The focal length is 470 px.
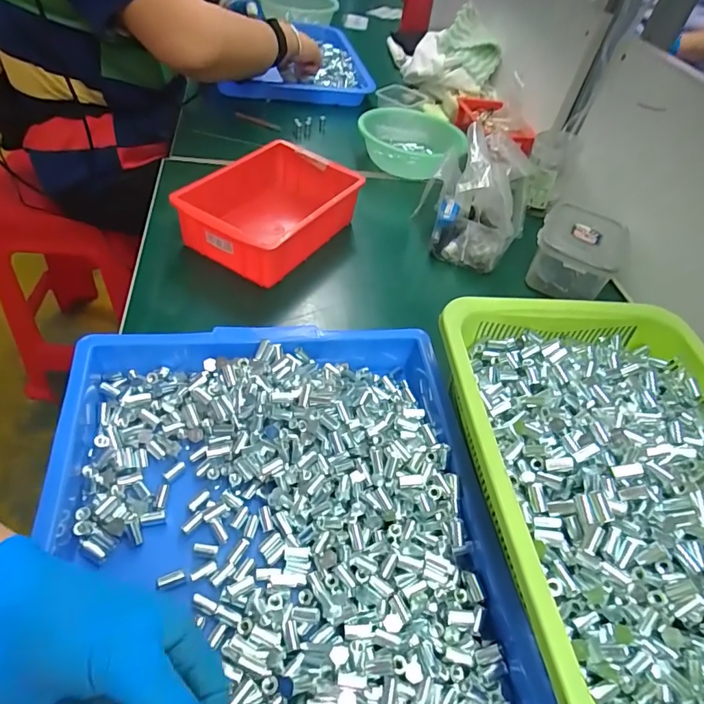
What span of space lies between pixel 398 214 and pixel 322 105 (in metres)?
0.33

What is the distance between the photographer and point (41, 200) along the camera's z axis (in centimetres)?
89.9

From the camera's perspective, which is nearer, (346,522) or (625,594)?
(625,594)

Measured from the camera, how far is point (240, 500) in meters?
0.34

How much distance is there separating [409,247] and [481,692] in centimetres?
49.8

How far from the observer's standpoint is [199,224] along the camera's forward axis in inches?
18.78

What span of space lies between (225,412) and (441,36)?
903 millimetres

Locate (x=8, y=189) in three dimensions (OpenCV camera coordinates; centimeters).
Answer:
(-65.2, -30.9, 88.7)

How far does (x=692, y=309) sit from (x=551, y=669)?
0.51 metres

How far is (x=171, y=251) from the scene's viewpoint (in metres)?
0.52

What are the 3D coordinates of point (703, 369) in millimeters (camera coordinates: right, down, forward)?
(302, 15, 401)

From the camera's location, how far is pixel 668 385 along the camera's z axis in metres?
0.40

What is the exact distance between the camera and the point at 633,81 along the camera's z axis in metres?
0.57

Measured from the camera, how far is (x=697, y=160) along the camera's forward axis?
20.28 inches

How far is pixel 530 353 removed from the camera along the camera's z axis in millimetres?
396

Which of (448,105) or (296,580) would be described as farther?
(448,105)

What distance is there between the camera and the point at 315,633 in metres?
0.29

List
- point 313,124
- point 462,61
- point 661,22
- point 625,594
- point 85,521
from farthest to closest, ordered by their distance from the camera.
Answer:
point 462,61, point 313,124, point 661,22, point 85,521, point 625,594

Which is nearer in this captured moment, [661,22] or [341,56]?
[661,22]

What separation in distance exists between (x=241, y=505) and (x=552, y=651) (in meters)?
0.21

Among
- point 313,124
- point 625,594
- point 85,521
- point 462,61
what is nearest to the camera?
point 625,594

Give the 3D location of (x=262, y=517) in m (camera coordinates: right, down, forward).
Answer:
(-0.063, 0.117, 0.332)

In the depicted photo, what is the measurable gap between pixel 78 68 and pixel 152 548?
769mm
